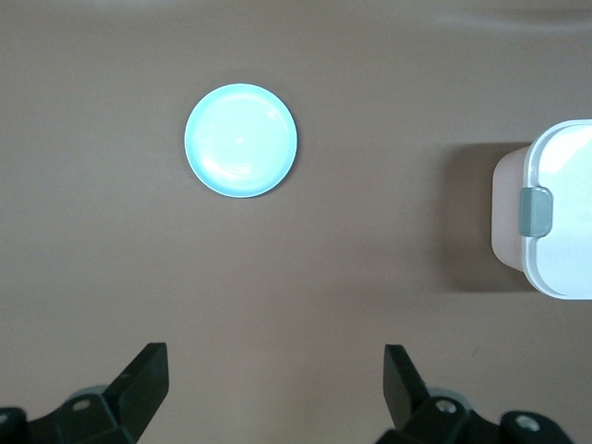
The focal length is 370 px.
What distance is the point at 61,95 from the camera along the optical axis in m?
0.620

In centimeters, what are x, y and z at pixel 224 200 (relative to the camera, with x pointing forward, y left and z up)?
(62.9, 12.1, 3.7)

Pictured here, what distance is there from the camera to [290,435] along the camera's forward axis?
2.139 ft

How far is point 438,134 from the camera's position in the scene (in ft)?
2.039

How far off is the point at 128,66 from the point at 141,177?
186 mm

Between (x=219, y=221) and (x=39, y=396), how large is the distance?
0.452 meters

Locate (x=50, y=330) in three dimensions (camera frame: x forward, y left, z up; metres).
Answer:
(0.642, 0.432, -0.192)

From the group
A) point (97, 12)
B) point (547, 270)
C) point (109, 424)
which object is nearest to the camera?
point (109, 424)

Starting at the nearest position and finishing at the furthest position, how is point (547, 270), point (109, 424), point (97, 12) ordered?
point (109, 424) → point (547, 270) → point (97, 12)

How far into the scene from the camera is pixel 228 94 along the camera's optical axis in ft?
2.000

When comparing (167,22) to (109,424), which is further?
(167,22)

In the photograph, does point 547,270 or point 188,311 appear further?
point 188,311

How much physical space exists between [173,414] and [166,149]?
469 mm

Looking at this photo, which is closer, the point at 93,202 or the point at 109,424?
the point at 109,424

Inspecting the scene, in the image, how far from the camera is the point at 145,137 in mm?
623

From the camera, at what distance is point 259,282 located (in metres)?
0.636

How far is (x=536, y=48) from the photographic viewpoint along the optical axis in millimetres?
613

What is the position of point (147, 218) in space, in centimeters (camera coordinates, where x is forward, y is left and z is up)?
(63.1, 25.5, 0.6)

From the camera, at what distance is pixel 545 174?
0.472m

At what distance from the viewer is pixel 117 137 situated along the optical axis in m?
0.623

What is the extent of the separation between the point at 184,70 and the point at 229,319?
16.99 inches

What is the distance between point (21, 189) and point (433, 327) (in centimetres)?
75.3

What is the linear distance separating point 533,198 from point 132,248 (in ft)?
2.033
